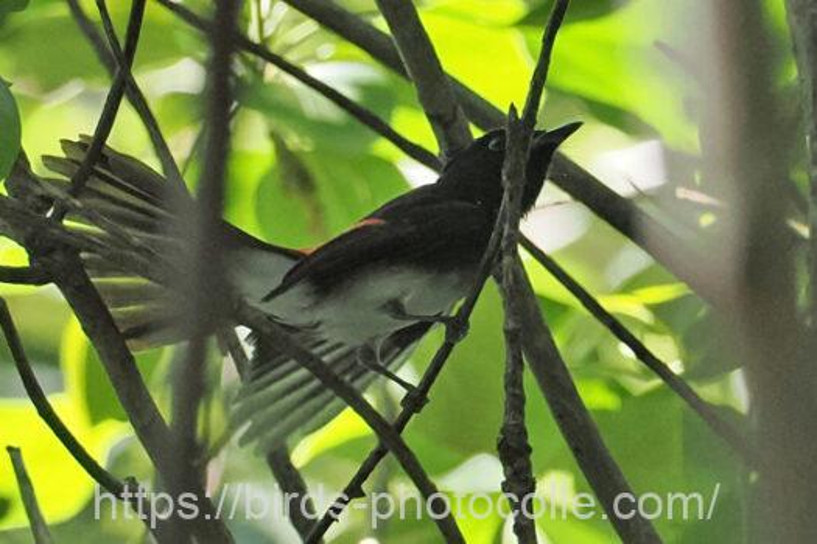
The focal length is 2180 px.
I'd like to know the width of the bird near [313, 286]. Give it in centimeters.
Probably around 4.0 cm.

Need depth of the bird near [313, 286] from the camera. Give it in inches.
It's roughly 19.9 in from the lens.

